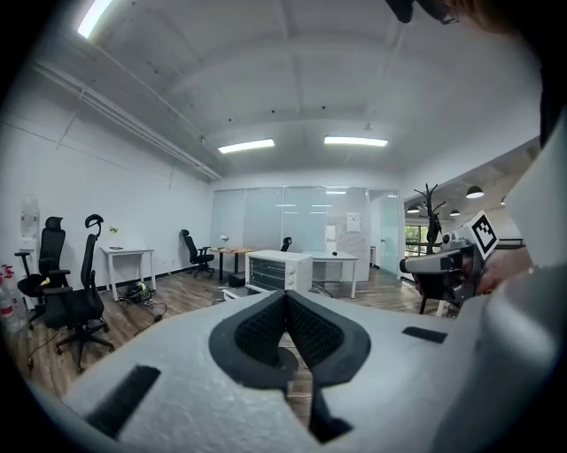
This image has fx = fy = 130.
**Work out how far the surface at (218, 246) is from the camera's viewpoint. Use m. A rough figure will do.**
About 3.7 metres.

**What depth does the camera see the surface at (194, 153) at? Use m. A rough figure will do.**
About 2.9 metres.

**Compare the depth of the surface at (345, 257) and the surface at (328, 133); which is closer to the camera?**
The surface at (345, 257).

